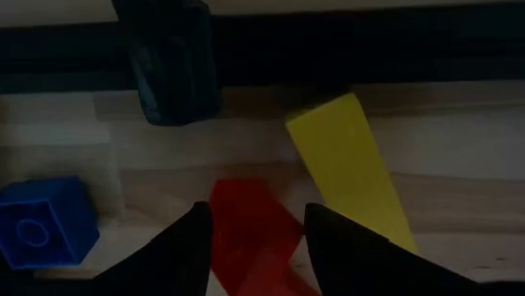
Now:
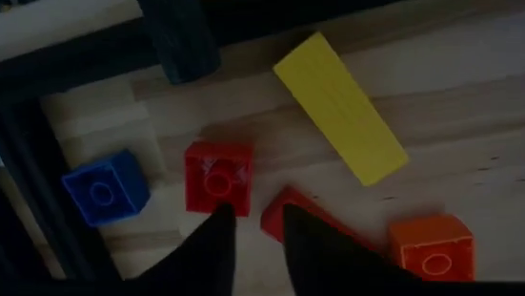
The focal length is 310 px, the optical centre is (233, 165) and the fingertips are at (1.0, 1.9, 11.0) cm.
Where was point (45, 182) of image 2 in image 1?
out of view
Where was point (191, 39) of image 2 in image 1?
[188, 74]
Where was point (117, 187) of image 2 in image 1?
[54, 228]
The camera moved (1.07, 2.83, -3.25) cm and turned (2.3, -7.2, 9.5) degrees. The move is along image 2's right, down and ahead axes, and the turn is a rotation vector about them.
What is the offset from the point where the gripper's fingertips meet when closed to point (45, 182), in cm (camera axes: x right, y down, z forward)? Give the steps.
In image 1: out of view, so can't triangulate
Depth by eye ≈ 16.5 cm
Right of the camera ≈ -10.2 cm
Down from the camera ≈ 1.0 cm
Offset = (right, down, depth) − fingertips = (-10.2, 1.0, 16.5) − (1.0, 1.9, 11.0) = (-11.2, -0.9, 5.5) cm
Between the fingers? no
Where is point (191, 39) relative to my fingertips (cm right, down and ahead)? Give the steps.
In image 1: (188, 74)
Lens distortion: small
Without the rotation = (188, 74) rotated by (-2.3, 7.2, -9.5) degrees = (214, 94)
Parallax in y = 94 − 39 = 55 px
Pixels from centre = 94 − 165 = -71 px
Depth = (focal length × move down − pixels from centre × move ahead) / parallax = (310 × 2.83 − (-71) × (-3.25)) / 55 = (877.3 − 230.75) / 55 = 646.55 / 55 = 11.8 cm
Right of the camera = (x − centre x) × depth / focal length = (191 − 233) × 11.8 / 310 = -1.6 cm
Down from the camera = (y − centre y) × depth / focal length = (39 − 165) × 11.8 / 310 = -4.8 cm
Offset = (right, down, depth) − fingertips = (-1.6, -4.8, 11.8) − (1.0, 1.9, 11.0) = (-2.6, -6.7, 0.8) cm
Between the fingers? no
